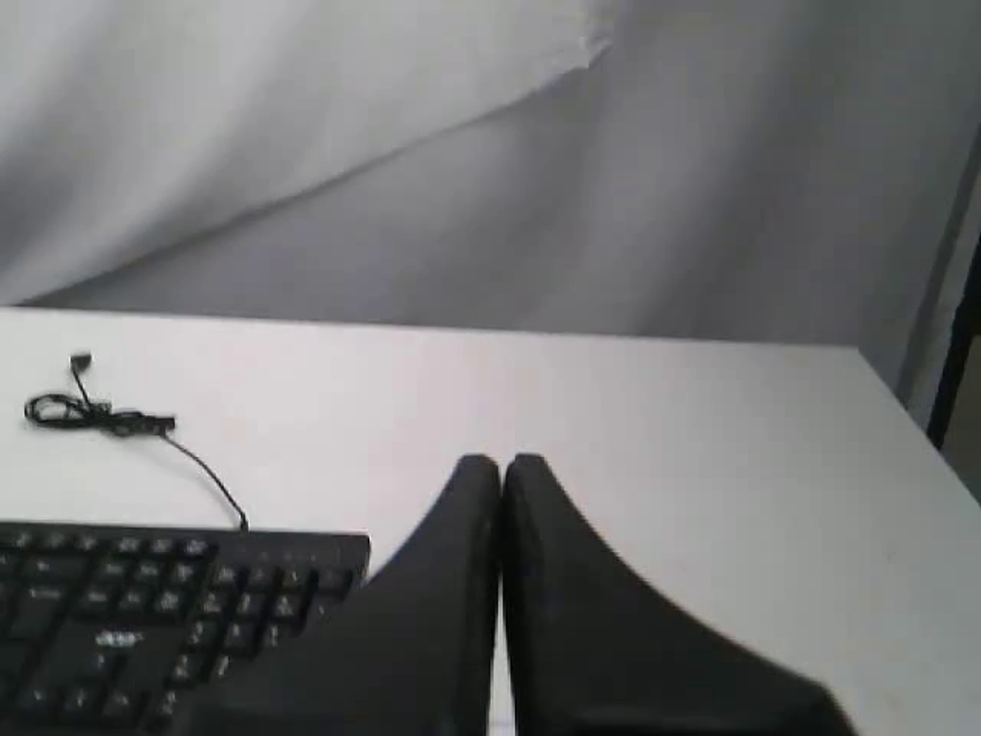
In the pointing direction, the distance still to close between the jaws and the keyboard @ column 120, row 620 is 21.7 centimeters.
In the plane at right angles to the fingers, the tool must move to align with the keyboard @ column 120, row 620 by 18.8 centimeters to the left and 20.0 centimeters down.
